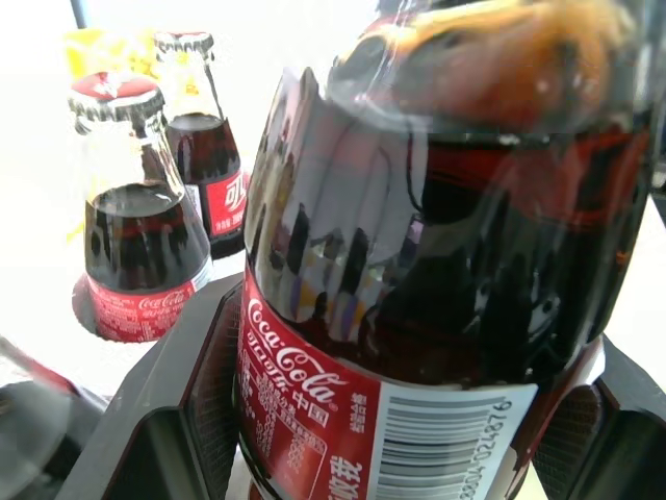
- Distance (the surface at column 292, row 470, the surface at column 173, row 46): 7.8 in
- estimated depth of the surface at column 199, row 128: 8.6 in
- Distance (the surface at column 102, row 343, the surface at column 199, row 128): 4.6 in
- depth to the surface at column 292, row 470: 2.5 in
- deeper object, the surface at column 102, row 343 vs the surface at column 538, row 445: the surface at column 102, row 343
- sensor-to-surface at column 173, row 46 distance: 7.6 in
